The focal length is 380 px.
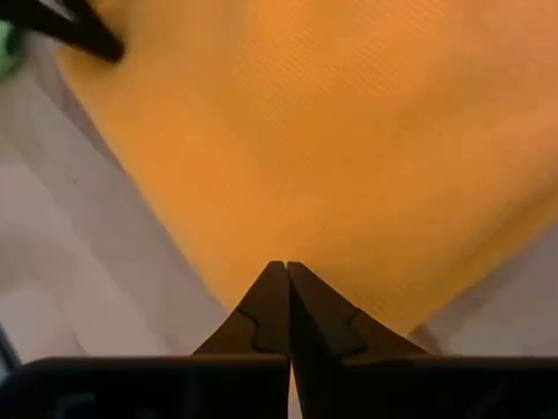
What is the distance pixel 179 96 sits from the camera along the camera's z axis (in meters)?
0.162

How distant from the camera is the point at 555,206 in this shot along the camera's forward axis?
0.347 ft

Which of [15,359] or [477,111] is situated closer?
[477,111]

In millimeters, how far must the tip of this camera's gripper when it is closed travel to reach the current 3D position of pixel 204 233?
57

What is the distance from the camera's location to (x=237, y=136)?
0.147 m

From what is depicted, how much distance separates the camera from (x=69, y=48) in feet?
0.625

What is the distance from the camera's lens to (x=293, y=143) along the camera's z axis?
0.134 metres

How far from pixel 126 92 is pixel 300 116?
95 millimetres

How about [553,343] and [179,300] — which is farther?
[179,300]

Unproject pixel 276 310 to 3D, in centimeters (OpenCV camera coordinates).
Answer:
(-0.1, 2.0, 7.4)

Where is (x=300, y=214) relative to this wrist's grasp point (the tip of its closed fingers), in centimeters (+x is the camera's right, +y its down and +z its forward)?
(0.3, -1.7, 2.4)

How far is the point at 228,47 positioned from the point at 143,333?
13.8 cm

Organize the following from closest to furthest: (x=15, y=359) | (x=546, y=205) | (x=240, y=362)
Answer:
1. (x=240, y=362)
2. (x=546, y=205)
3. (x=15, y=359)

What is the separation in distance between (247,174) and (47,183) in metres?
0.147

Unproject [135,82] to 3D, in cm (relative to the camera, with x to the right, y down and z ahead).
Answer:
(-6.8, -6.0, 17.4)

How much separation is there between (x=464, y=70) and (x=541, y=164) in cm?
3.3

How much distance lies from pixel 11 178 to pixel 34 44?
0.086m

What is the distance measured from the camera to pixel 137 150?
0.565ft

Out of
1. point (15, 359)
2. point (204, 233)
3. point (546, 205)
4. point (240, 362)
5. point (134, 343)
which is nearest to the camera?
point (240, 362)

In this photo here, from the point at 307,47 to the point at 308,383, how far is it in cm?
10.6

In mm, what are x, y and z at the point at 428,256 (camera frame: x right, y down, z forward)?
(44, 14, 115)

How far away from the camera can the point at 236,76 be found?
0.477 ft

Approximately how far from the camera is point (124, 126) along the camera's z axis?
0.177m

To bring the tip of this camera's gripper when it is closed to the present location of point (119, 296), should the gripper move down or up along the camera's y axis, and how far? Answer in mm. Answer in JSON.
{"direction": "down", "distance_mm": 26}

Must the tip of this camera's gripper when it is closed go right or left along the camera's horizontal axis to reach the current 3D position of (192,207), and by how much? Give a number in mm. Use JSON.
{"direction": "left", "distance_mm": 40}

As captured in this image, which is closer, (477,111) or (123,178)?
(477,111)

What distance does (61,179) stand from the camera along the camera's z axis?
0.211m
